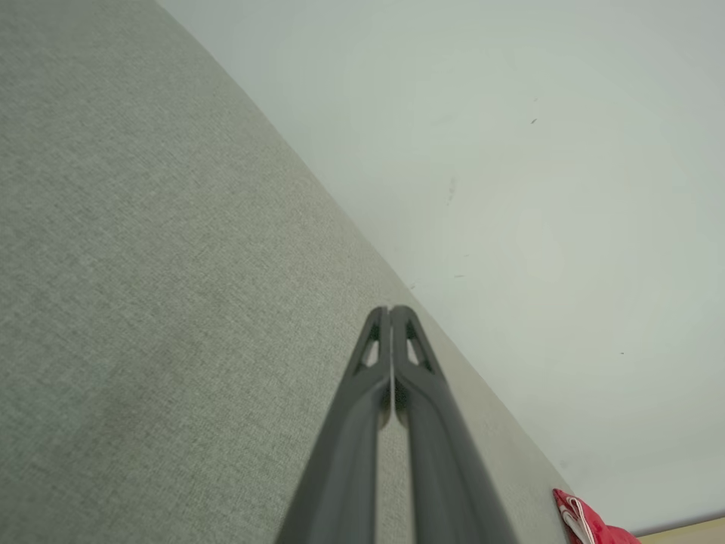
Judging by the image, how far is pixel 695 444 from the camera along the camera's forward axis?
2.333 ft

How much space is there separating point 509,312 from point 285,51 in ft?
1.748

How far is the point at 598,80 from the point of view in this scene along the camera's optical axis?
434 millimetres

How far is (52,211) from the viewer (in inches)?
5.87

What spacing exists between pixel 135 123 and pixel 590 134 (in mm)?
513

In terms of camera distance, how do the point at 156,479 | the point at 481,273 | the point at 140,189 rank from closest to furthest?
the point at 156,479
the point at 140,189
the point at 481,273

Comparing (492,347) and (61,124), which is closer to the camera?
(61,124)

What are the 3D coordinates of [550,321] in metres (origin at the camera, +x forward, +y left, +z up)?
(0.629, -0.326, -0.087)

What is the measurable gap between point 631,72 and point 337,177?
40.8 centimetres

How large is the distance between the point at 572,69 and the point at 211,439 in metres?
0.534

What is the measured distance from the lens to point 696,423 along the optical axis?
68.6cm

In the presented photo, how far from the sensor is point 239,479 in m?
0.153

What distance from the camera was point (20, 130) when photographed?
155 mm

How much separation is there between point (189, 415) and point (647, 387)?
0.811 meters

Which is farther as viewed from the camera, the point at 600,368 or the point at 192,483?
the point at 600,368

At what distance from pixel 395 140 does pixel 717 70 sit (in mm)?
404

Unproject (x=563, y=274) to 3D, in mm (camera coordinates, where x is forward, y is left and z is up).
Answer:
(581, -325, -5)

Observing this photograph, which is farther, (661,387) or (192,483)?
(661,387)

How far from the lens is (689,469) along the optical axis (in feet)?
2.461

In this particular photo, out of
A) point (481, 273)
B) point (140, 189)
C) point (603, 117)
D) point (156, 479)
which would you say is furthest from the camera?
point (481, 273)

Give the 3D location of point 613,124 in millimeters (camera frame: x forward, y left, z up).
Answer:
(456, -328, 194)

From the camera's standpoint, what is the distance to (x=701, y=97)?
0.417 m

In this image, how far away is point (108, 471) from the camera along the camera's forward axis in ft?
0.405
